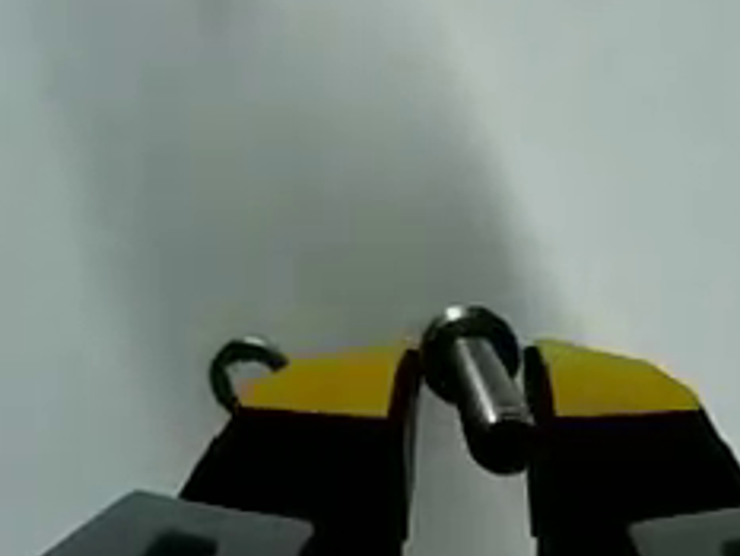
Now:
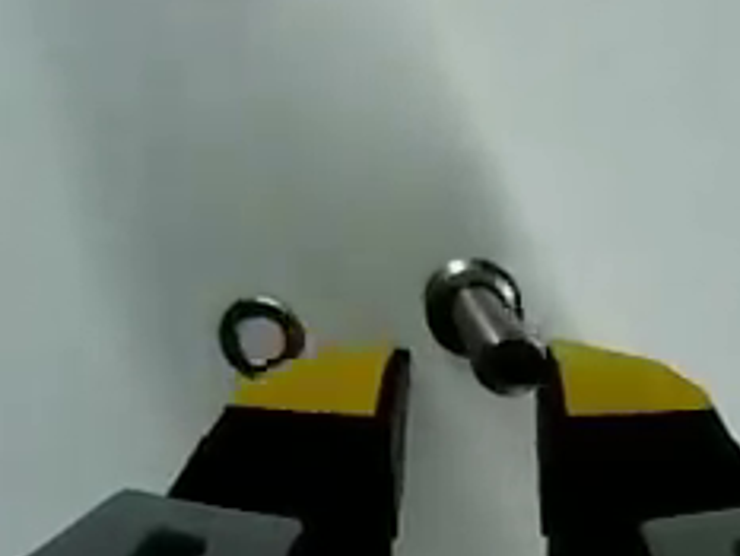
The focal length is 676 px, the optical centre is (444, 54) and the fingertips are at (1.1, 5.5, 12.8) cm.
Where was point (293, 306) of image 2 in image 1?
[282, 342]
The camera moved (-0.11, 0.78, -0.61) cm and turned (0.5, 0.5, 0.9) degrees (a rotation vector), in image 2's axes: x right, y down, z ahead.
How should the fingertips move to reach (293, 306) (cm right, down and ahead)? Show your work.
Match in image 1: (282, 342)
Lens distortion: too large to triangulate
Estimated depth ≈ 13.3 cm
Right of the camera ≈ -3.2 cm
Down from the camera ≈ 5.3 cm
From the fingertips = (right, down, depth) − fingertips = (-3.2, 5.3, 13.3) − (1.1, 5.5, 12.8) = (-4.3, -0.2, 0.5) cm
Would closing now pinch that exact spot? maybe
